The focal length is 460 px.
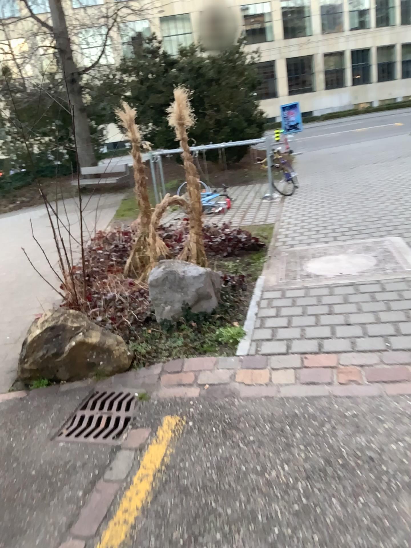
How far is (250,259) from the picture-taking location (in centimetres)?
488

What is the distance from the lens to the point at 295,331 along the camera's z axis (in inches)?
124

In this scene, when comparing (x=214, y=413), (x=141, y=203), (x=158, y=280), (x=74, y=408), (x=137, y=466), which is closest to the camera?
(x=137, y=466)

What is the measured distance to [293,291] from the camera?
3842 mm

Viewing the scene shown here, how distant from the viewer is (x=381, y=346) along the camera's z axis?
2789mm

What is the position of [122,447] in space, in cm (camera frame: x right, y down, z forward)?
(-42, 91, 231)

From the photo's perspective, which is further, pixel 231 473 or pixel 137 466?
pixel 137 466

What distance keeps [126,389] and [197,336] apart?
68 centimetres

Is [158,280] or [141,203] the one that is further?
[141,203]

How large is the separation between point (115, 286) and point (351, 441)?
258cm

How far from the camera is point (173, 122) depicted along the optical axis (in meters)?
4.22

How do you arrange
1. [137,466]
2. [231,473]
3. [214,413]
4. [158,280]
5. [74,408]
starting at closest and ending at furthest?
[231,473] < [137,466] < [214,413] < [74,408] < [158,280]

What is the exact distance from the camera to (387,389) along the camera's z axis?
7.98 ft

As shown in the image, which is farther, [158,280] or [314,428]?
[158,280]

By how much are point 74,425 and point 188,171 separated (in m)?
2.52

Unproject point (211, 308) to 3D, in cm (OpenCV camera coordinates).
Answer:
(6, 31, 355)

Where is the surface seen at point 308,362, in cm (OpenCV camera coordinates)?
(63, 57, 275)

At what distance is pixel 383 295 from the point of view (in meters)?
3.48

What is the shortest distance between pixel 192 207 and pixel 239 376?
2027 millimetres

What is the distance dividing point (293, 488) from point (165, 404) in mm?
949

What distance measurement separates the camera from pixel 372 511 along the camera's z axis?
171 cm

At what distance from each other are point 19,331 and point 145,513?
258 centimetres

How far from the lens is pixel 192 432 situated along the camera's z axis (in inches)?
91.6
